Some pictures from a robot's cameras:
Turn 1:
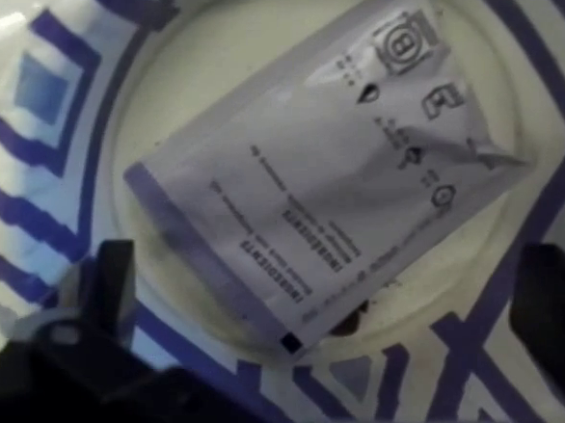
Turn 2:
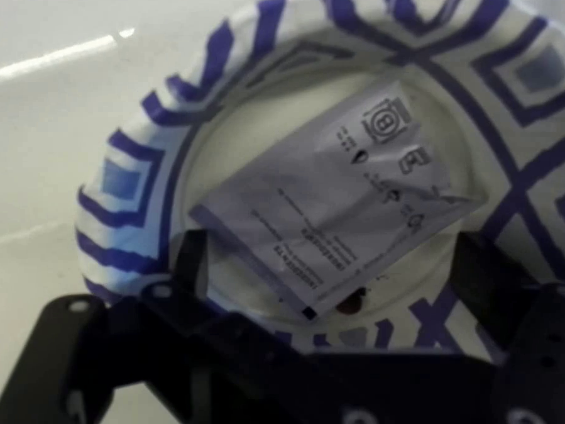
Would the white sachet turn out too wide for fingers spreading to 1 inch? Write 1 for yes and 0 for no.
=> 1
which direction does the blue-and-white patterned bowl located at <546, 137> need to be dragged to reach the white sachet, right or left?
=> left
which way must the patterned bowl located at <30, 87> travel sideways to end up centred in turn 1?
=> right
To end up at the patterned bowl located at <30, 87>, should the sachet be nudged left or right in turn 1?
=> left
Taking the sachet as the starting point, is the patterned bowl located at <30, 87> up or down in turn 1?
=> up
